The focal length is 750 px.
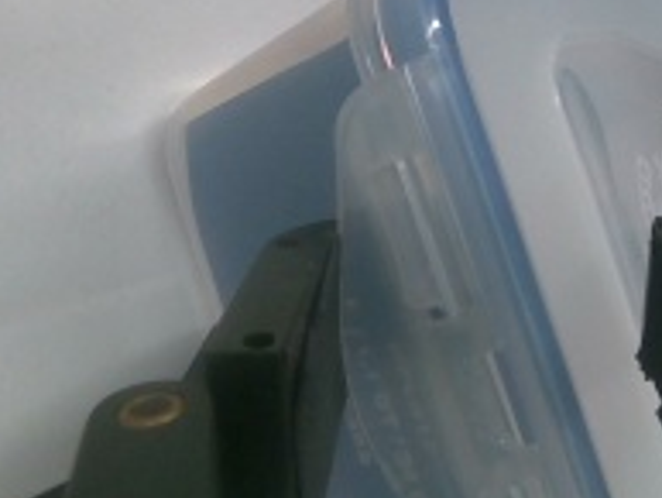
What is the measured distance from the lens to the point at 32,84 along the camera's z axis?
0.419ft

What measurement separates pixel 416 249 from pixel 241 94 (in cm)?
4.0

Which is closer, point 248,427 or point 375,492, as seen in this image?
point 248,427

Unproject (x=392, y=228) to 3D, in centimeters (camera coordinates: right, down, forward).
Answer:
(0.7, -0.2, 8.5)

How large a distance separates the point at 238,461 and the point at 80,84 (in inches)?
3.33

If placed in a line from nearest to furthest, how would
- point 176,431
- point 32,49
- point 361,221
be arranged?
point 176,431, point 361,221, point 32,49

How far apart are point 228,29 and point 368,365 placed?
0.297ft

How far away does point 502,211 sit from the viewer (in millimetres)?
80

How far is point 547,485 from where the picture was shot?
8.3 centimetres

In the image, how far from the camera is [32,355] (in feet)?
0.393

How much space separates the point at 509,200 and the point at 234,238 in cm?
5.5

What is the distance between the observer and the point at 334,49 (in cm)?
9.2

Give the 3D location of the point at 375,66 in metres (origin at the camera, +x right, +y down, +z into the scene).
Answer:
(0.005, -0.020, 0.082)

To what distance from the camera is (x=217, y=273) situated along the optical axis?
131 mm

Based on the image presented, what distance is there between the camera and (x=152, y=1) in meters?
0.147

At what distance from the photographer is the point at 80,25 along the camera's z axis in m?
0.136

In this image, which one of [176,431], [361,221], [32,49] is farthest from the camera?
[32,49]

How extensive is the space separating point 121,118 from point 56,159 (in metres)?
0.015

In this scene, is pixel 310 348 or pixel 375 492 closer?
pixel 310 348

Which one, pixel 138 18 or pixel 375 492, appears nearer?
pixel 375 492

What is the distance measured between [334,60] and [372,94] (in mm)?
12

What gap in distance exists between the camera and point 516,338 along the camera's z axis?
0.266 ft

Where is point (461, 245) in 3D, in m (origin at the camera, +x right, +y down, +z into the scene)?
(0.014, 0.000, 0.080)
